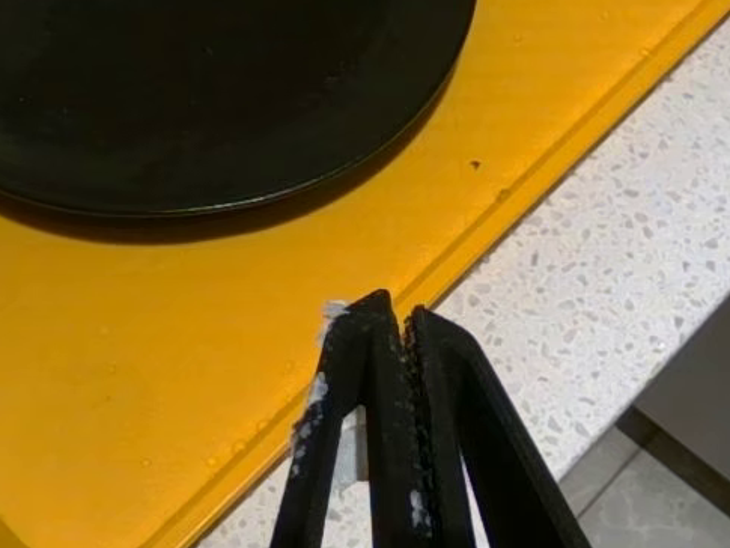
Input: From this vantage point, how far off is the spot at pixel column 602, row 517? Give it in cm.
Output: Around 116.8 cm.
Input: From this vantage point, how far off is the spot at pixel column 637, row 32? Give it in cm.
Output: Around 36.2 cm.
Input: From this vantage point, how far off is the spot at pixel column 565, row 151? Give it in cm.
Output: Around 32.0 cm.
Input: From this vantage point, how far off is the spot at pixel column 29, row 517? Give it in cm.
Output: Around 26.6 cm.
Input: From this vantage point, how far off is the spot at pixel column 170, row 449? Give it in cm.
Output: Around 27.8 cm.
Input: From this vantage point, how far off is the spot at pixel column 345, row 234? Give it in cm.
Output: Around 31.5 cm.
